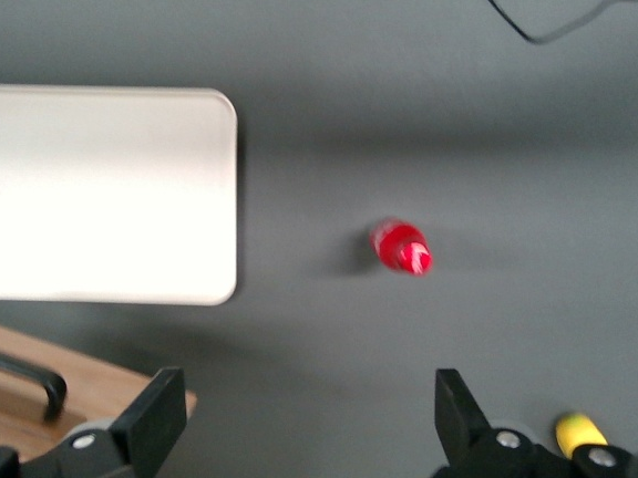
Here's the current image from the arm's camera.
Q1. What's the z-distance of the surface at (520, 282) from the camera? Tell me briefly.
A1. The distance between the lens and the surface at (520, 282) is 22.1 inches.

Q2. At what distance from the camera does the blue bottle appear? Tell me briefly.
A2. This image doesn't seem to have a blue bottle in it.

